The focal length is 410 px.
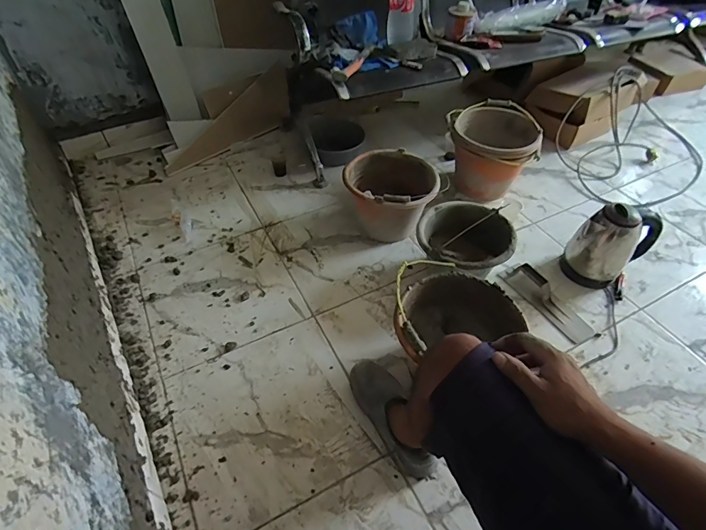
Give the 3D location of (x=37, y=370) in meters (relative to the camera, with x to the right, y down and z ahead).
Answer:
(-0.421, 0.141, 0.548)

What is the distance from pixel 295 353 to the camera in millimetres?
1042

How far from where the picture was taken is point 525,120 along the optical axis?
139.9 cm

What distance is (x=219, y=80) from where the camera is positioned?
1669mm

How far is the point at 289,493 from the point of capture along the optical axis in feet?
2.707

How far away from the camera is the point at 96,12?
4.758 ft

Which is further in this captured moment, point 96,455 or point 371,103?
point 371,103

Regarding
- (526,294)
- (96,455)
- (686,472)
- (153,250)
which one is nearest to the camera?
(686,472)

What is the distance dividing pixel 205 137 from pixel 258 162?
0.257 metres

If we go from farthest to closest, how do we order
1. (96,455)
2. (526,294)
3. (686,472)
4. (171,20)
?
(171,20), (526,294), (96,455), (686,472)

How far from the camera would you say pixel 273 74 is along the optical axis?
1755 millimetres

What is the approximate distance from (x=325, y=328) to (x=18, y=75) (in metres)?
1.419

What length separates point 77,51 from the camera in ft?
4.895

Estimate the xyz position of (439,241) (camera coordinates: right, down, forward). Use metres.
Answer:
(0.250, -0.067, 1.190)

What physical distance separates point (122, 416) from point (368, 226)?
0.800 metres

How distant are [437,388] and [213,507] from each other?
59.3 centimetres

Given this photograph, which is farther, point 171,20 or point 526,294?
point 171,20

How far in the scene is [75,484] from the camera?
510 millimetres

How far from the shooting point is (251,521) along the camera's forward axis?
0.790 metres

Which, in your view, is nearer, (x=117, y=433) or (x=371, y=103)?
(x=117, y=433)

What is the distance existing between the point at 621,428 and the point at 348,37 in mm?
1528

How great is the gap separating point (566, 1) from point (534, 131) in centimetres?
84.4

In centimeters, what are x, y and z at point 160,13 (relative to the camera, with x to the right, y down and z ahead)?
(-69.1, -90.3, 147.5)
